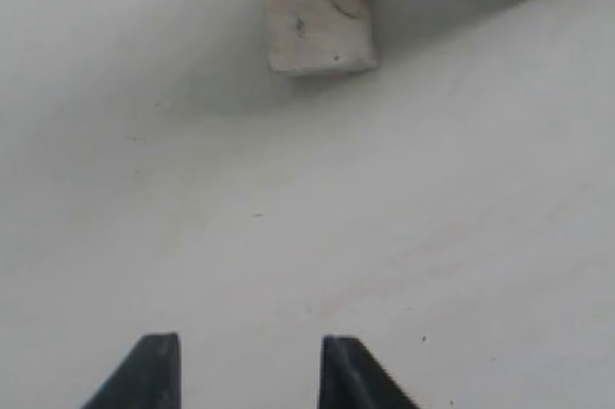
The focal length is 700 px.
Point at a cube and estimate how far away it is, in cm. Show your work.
Position in the image: (320, 17)
Opposite edges: (263, 22), (372, 14)
Apparent span = √((372 − 263)² + (22 − 14)²) = 109 px
Physical span ≈ 4.2 cm
Depth = focal length × physical span / apparent span = 700 × 4.2 / 109 = 27.0 cm
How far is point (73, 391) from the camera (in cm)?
35.9
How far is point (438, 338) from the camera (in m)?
0.308
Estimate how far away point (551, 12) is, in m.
0.282
